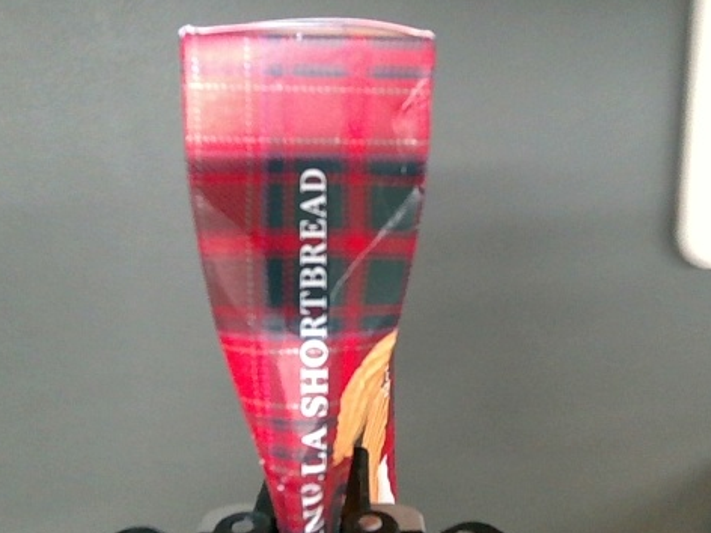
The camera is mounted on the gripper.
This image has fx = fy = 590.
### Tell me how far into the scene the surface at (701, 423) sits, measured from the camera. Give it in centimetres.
52.1 cm

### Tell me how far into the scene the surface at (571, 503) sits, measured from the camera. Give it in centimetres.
52.6 cm

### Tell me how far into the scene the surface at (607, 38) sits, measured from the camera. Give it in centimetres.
43.5 cm

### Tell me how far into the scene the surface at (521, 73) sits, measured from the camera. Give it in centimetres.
43.5 cm

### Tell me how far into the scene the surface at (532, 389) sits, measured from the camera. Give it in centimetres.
49.5 cm

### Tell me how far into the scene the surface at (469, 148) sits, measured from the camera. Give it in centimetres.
44.3 cm

